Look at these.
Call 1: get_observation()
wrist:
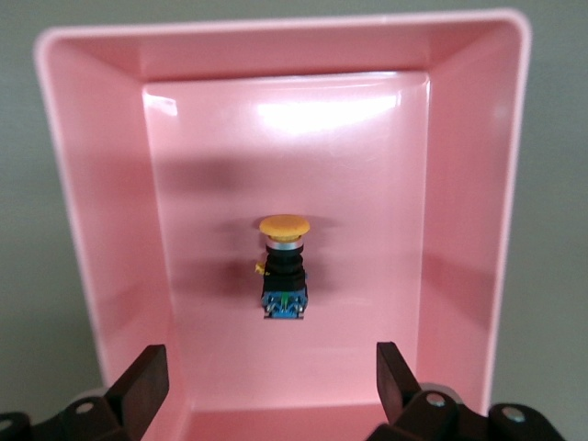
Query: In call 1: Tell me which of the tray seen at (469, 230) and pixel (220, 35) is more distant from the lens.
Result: The tray seen at (469, 230).
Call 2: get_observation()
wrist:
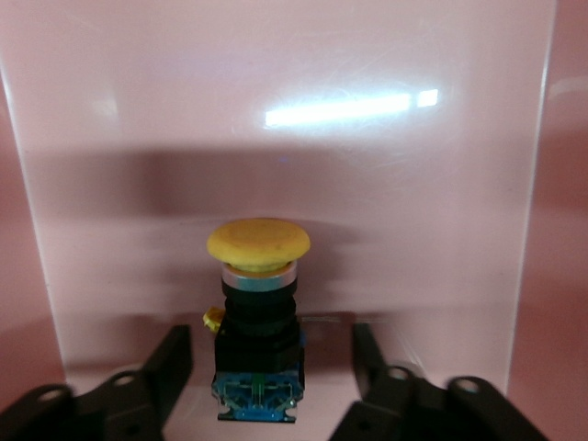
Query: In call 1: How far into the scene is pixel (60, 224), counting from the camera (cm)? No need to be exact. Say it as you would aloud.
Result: Twenty-nine centimetres.
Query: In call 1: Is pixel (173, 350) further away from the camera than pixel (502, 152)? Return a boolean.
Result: True
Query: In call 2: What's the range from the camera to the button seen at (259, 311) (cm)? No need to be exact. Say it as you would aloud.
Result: Fourteen centimetres.
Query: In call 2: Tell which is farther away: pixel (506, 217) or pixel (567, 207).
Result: Pixel (506, 217).
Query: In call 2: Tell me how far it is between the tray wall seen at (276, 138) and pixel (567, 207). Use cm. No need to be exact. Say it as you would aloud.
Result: Eleven centimetres.
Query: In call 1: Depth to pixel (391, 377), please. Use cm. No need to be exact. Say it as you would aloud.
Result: Twelve centimetres.
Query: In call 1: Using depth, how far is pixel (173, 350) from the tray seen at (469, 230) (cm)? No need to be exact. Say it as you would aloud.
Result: Twenty-six centimetres.
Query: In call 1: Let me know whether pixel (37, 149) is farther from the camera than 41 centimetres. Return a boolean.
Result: False
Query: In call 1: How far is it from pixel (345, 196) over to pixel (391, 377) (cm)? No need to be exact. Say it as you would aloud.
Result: Eighteen centimetres.
